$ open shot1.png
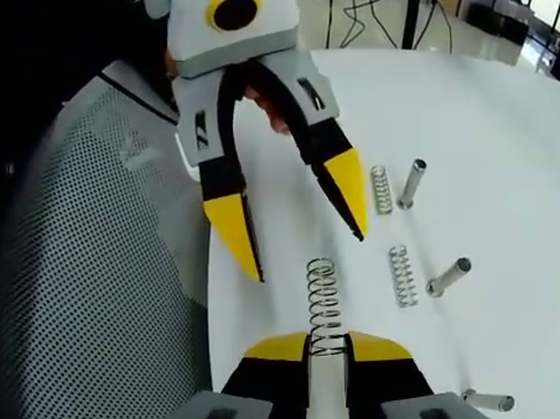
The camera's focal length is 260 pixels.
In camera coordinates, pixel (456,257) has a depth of 19.6cm.
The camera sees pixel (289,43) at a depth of 13.6cm.
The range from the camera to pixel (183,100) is 14.3cm.
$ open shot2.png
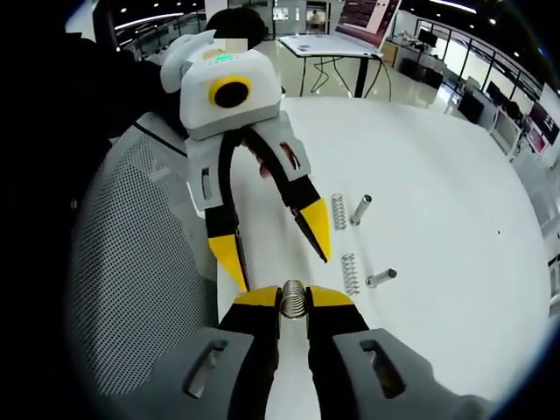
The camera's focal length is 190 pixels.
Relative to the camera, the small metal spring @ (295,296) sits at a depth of 10.7cm.
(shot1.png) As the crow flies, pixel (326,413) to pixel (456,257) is 17.5cm.
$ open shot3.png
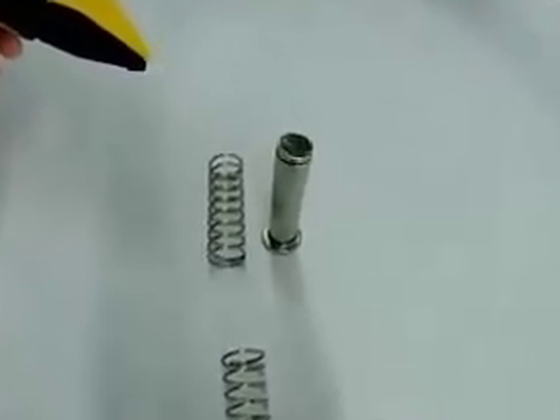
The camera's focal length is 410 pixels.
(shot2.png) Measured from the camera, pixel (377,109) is 42.9cm away.
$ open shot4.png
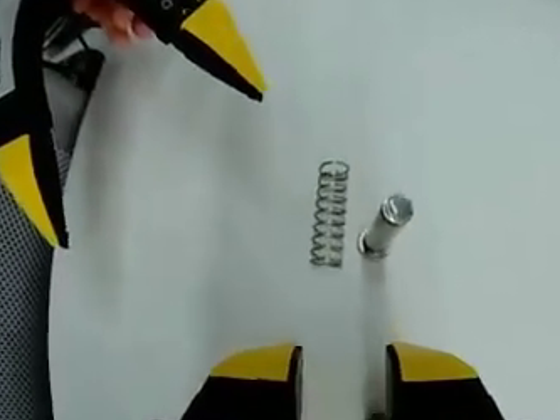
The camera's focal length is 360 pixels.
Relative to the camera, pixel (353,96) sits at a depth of 20.3cm.
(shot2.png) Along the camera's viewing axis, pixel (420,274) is 19.9cm out.
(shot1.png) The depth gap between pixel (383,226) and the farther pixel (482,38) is 213.9cm.
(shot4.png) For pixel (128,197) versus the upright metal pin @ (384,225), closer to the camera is the upright metal pin @ (384,225).
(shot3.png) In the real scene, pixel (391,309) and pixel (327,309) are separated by 2.8cm, point to point.
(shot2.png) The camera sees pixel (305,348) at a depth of 16.5cm.
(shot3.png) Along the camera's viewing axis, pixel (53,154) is 20.0cm out.
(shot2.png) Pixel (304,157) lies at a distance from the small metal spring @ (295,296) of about 10.3cm.
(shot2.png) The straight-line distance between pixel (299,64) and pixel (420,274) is 331.6cm.
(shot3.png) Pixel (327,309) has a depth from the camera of 15.7cm.
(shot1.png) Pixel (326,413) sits 14.7cm from the camera.
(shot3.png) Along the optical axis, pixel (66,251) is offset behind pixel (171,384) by 3.0cm.
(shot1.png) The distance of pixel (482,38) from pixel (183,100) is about 448.5cm.
